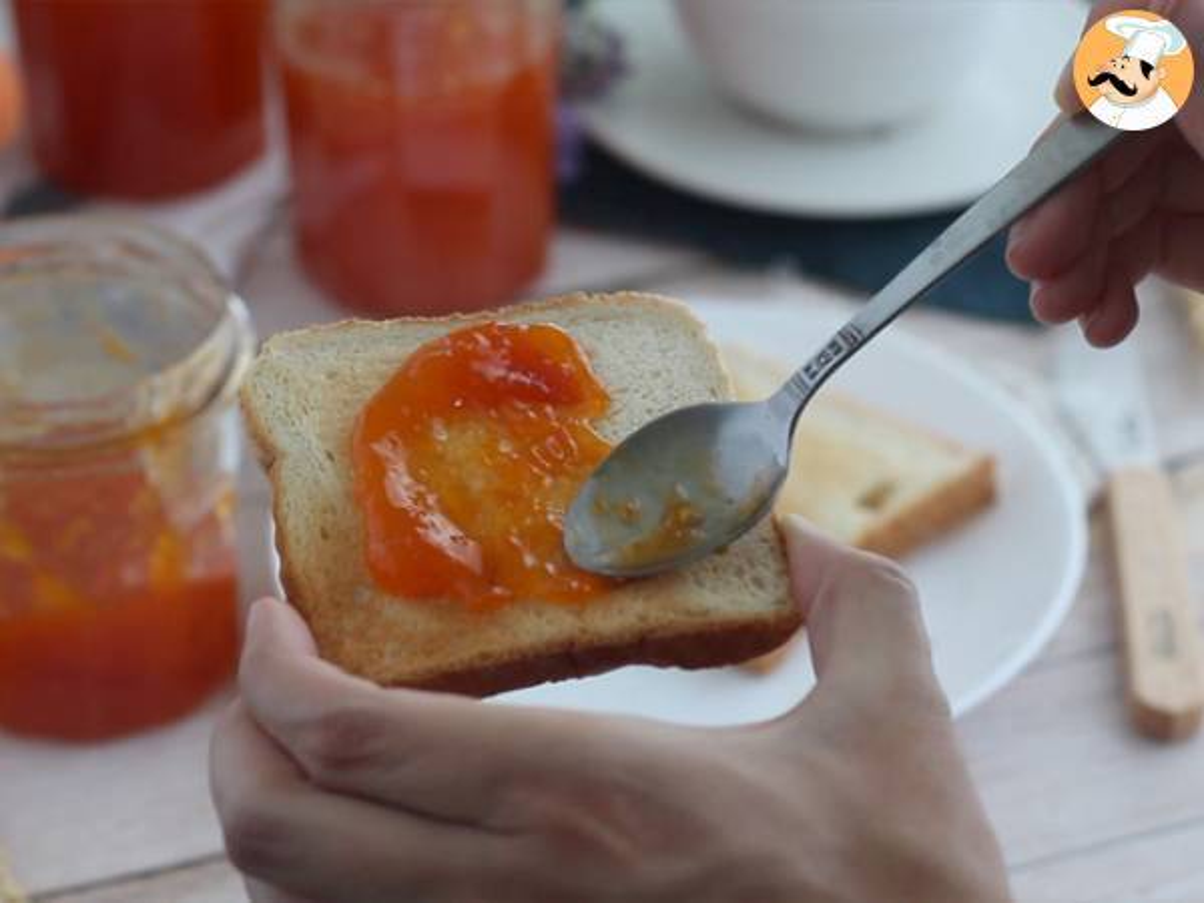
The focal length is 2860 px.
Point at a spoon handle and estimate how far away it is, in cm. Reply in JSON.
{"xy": [960, 241], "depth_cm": 50.7}
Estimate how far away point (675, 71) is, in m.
0.896
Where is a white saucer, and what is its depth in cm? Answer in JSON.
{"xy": [952, 576], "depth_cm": 69.0}
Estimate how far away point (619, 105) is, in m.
0.872
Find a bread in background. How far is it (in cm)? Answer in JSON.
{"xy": [867, 470], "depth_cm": 71.3}
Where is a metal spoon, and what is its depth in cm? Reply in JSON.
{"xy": [753, 440], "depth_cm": 51.0}
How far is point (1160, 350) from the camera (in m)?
0.791
